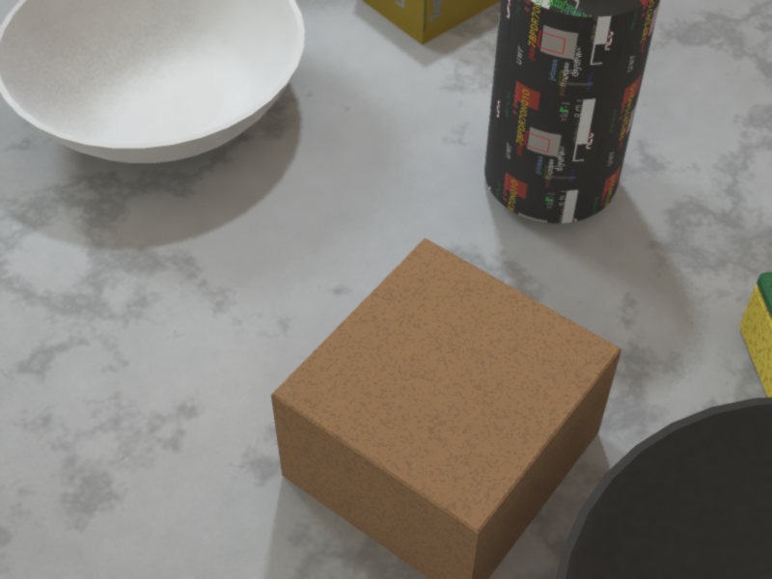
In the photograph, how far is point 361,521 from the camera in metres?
0.44

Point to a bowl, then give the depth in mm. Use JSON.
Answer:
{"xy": [147, 71], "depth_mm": 607}

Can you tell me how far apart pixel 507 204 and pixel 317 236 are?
0.296 ft

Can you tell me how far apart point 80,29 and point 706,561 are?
0.41m

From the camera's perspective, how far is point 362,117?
1.941ft

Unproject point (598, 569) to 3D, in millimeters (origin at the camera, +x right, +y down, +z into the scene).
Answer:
(73, 97, 400)

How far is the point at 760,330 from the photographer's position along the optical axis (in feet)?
1.59

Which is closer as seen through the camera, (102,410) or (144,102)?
(102,410)

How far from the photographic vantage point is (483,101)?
0.60 meters

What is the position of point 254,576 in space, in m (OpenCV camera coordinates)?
(-0.050, 0.108, 0.436)

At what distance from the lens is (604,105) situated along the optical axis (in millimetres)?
484

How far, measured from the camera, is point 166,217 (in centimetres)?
54.8

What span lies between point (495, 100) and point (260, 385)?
16.2 centimetres

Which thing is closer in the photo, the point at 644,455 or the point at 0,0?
the point at 644,455

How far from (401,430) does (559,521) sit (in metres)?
0.09

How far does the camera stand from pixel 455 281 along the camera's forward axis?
0.45 meters

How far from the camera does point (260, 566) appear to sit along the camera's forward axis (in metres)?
0.44

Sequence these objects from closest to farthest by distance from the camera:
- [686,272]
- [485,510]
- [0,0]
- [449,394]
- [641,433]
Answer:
1. [485,510]
2. [449,394]
3. [641,433]
4. [686,272]
5. [0,0]
